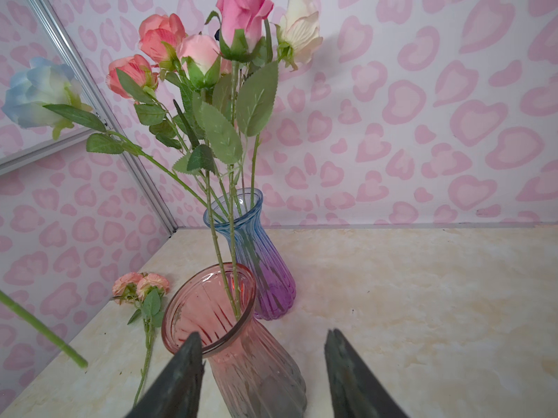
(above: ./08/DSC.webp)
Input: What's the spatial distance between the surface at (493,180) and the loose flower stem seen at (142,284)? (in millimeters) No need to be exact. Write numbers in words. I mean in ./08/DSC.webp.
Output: seven hundred seventy-six millimetres
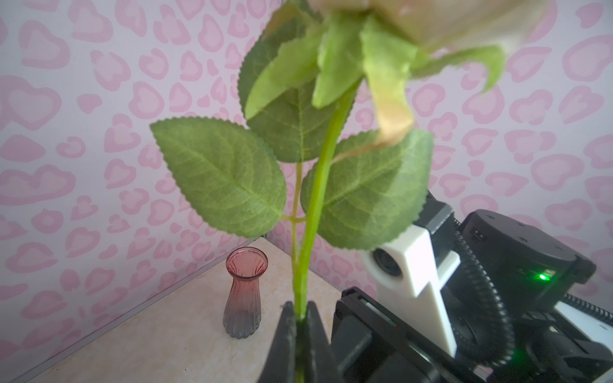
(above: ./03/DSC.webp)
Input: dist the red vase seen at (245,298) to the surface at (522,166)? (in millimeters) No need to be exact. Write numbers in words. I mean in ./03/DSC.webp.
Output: six hundred ninety-four millimetres
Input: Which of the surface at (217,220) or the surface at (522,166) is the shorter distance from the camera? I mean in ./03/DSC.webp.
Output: the surface at (217,220)
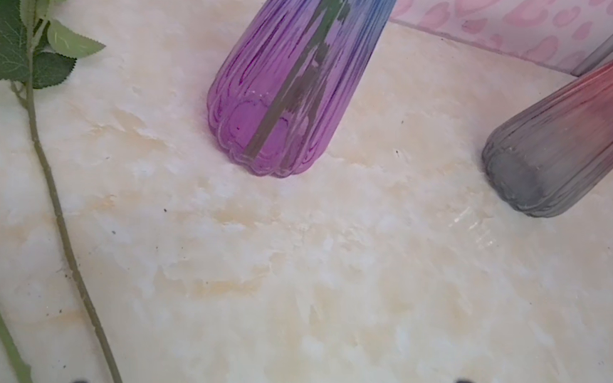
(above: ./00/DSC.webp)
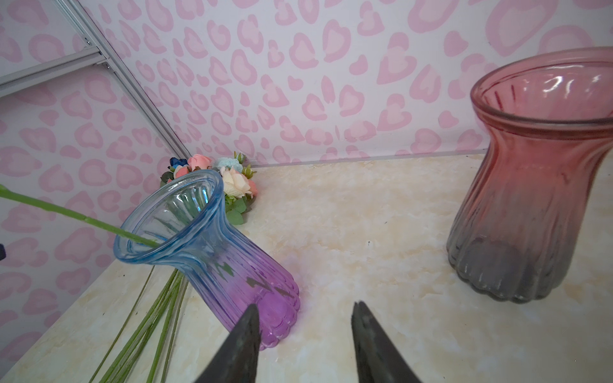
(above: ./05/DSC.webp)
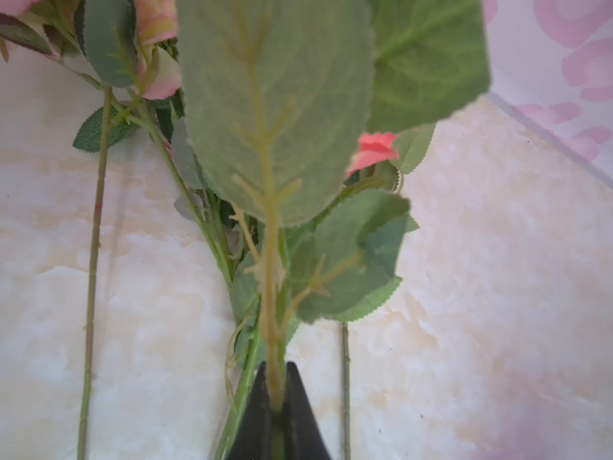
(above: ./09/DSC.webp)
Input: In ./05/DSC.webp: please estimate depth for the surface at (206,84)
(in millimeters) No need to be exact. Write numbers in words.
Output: five hundred seventy-five millimetres
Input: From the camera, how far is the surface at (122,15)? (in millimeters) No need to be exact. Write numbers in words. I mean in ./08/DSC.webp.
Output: five hundred thirty-five millimetres
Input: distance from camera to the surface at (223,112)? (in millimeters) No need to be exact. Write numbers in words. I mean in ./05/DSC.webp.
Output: six hundred sixteen millimetres
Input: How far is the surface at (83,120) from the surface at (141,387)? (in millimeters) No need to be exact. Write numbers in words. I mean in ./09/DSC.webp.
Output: one hundred sixty-one millimetres
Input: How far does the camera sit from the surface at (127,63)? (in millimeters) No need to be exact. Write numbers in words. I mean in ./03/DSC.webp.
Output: four hundred thirty-two millimetres
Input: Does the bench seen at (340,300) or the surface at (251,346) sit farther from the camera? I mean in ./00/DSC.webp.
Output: the bench seen at (340,300)
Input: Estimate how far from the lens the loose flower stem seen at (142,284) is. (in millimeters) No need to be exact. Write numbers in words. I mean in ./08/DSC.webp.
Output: five hundred fifty-six millimetres
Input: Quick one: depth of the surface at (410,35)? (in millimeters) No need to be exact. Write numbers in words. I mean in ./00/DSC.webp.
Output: six hundred twenty-six millimetres
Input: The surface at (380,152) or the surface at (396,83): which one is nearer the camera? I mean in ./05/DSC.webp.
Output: the surface at (396,83)
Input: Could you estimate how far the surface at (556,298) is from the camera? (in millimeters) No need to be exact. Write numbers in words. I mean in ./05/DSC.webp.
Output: two hundred thirty-one millimetres
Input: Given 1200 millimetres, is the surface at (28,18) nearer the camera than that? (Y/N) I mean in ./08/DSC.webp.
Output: Y
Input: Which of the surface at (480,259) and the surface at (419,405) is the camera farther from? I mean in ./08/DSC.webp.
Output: the surface at (480,259)
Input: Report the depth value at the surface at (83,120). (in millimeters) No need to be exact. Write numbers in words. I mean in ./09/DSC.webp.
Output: one hundred forty-nine millimetres
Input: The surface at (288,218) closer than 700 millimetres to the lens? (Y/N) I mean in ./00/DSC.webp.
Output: Y
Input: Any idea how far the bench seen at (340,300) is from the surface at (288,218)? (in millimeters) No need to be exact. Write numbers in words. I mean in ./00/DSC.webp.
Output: sixty-nine millimetres
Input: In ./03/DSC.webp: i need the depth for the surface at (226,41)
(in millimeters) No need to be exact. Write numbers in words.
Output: five hundred seventy-two millimetres
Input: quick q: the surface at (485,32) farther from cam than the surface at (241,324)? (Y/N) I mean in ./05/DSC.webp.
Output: Y
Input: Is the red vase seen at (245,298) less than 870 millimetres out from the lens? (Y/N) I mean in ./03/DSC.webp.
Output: Y
